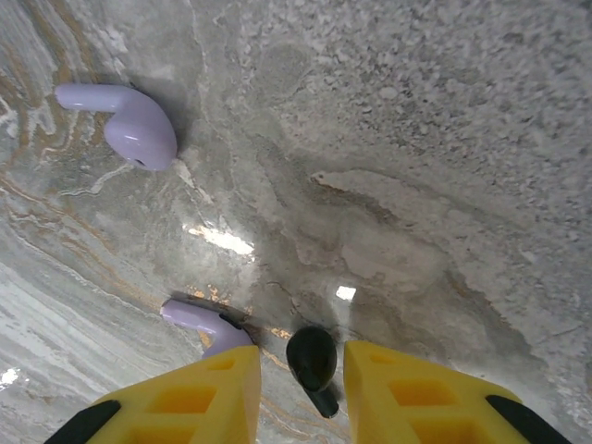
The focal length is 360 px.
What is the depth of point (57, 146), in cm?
9.8
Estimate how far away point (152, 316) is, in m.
0.114
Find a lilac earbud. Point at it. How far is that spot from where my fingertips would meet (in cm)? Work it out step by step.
Where the fingertips would meet: pixel (301, 359), depth ≈ 9.3 cm
Lilac earbud: pixel (141, 133), depth ≈ 7.9 cm
Ahead = object depth - fingertip depth = 7.9 - 9.3 = -1.4 cm
Right of the fingertips ≈ -3.5 cm
Down from the fingertips ≈ -5.5 cm
Distance = sqrt(ahead^2 + right^2 + down^2) = sqrt((-1.4)^2 + (-3.5)^2 + (-5.5)^2) = 6.7 cm
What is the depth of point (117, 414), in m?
0.060
